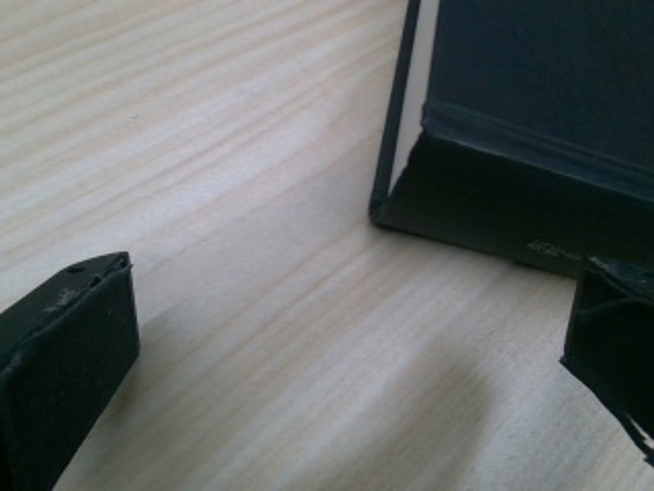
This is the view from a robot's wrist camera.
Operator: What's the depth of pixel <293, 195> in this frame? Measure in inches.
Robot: Pixel <293, 195> sits about 4.9 inches away.
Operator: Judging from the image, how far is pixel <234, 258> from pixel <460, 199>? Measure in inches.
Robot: Looks like 2.3 inches.
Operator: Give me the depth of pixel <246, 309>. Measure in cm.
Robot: Around 10.9 centimetres.
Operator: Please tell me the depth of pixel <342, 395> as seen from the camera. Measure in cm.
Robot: Around 10.5 centimetres.
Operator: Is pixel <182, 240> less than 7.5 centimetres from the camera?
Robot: No.
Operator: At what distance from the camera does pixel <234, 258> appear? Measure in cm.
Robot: Depth: 11.3 centimetres.
